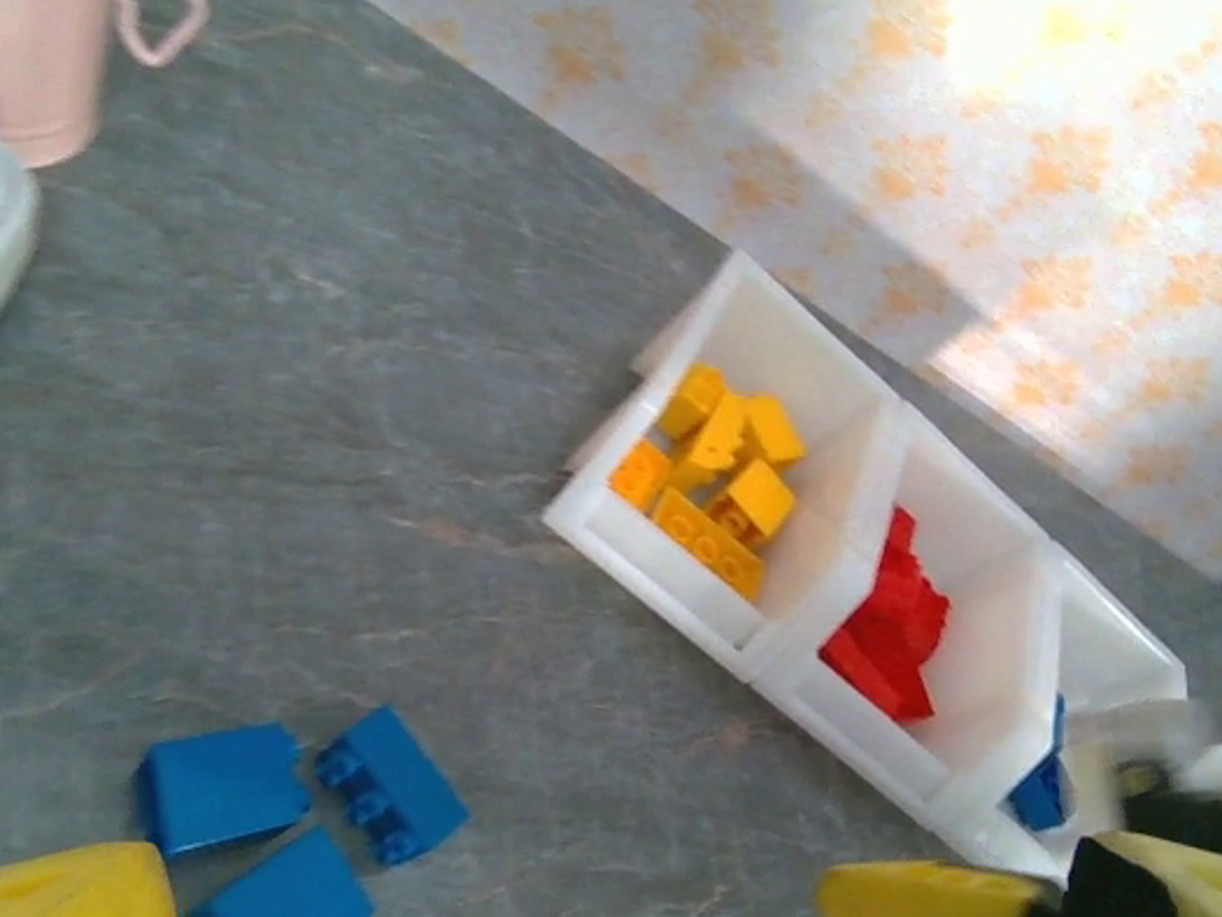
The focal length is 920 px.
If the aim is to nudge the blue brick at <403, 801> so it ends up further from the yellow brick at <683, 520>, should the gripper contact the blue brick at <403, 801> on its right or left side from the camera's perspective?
right

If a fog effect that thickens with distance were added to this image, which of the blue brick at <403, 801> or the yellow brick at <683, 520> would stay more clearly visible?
the blue brick

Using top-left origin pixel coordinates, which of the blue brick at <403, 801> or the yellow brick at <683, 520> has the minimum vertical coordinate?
the yellow brick

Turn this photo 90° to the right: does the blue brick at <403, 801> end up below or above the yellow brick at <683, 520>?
above

